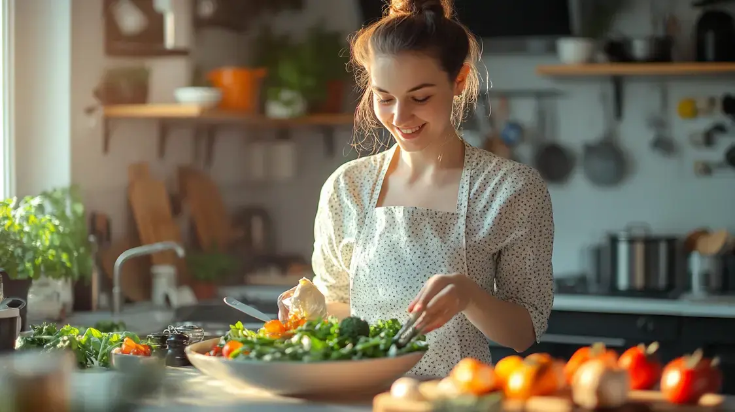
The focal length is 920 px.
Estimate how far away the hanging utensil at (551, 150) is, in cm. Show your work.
Edge pixels: (555, 101), (550, 183)
Actual size: about 34.0 cm
Size in the image = sqrt((555 - 550)^2 + (183 - 101)^2) = 82 px
Depth = focal length * actual size / size in the image = 920 * 34.0 / 82 = 381.5 cm
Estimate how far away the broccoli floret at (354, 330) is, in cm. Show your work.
Edge pixels: (338, 329), (369, 329)
Actual size: about 4.9 cm
Size in the image = 369 - 338 = 31 px
Depth = focal length * actual size / size in the image = 920 * 4.9 / 31 = 145.4 cm
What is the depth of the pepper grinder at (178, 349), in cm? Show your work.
Edge pixels: (177, 333), (177, 366)
Actual size: about 6.1 cm
Size in the image = 366 - 333 = 33 px
Depth = focal length * actual size / size in the image = 920 * 6.1 / 33 = 170.1 cm
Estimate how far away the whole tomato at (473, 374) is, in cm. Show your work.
Edge pixels: (448, 376), (496, 376)
Actual size: about 6.3 cm
Size in the image = 496 - 448 = 48 px
Depth = focal length * actual size / size in the image = 920 * 6.3 / 48 = 120.8 cm
